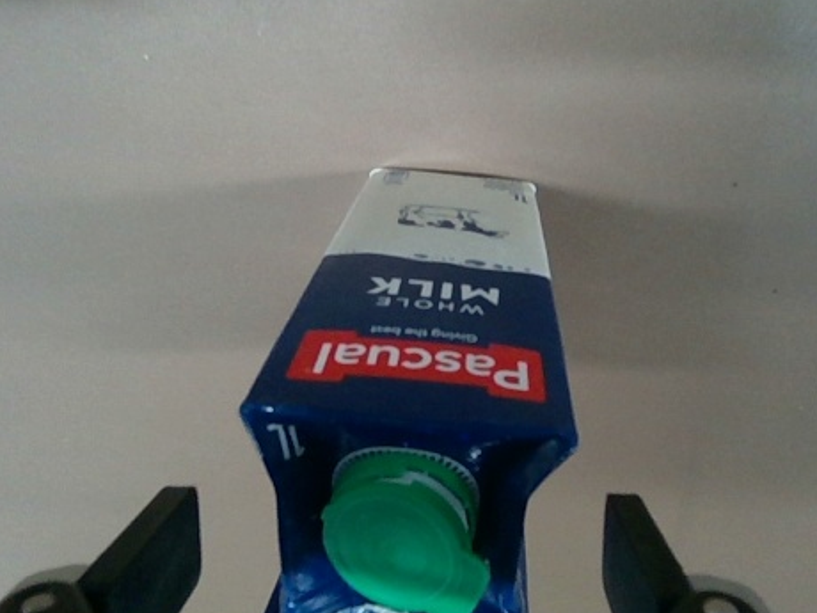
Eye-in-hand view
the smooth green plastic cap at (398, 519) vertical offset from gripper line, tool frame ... Up: 0.017 m
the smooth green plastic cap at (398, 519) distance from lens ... 0.132 m
